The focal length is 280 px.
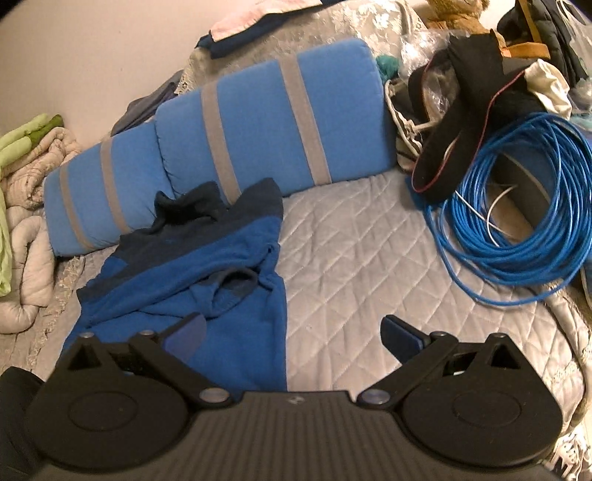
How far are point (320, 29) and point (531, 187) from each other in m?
0.60

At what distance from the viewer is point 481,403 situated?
0.153ft

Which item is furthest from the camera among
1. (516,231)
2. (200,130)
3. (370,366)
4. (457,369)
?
(200,130)

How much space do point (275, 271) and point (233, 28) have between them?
0.61 m

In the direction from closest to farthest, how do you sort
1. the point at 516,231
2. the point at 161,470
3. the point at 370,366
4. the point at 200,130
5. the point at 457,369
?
the point at 161,470 < the point at 457,369 < the point at 370,366 < the point at 516,231 < the point at 200,130

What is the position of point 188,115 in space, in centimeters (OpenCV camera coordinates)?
(-26.4, -33.9, 58.3)

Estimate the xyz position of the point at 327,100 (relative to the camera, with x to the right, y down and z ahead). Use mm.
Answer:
(65, -319, 515)

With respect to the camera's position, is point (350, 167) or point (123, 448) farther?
point (350, 167)

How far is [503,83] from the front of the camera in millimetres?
317

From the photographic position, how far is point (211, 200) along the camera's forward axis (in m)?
0.59

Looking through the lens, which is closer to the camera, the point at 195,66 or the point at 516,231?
the point at 516,231

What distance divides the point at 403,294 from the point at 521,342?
17.7 cm

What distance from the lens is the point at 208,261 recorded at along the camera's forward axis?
18.24 inches

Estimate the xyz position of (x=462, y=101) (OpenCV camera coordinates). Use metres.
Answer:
(0.304, -0.279, 0.385)

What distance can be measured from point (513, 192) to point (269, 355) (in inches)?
19.00

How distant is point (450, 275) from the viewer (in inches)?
13.82

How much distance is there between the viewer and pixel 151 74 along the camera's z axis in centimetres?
75.1

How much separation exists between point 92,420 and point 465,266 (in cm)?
42.3

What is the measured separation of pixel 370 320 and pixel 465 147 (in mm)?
335

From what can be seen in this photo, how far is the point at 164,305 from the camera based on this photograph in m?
0.44

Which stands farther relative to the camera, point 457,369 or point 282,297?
point 282,297

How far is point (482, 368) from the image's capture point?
0.06m

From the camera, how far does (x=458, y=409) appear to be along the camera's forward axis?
0.05 m
